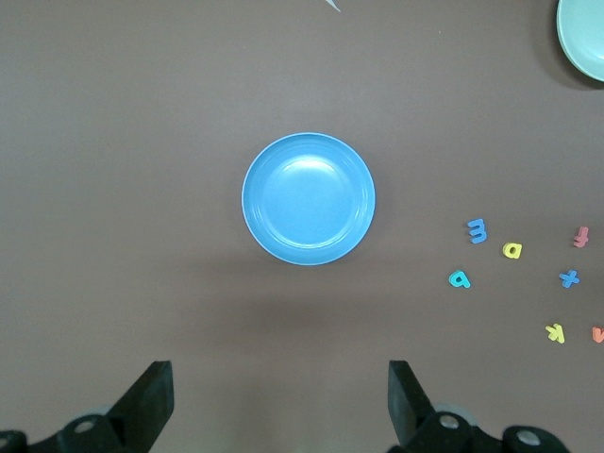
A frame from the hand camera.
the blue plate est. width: 20.0 cm
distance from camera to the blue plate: 56.1 cm
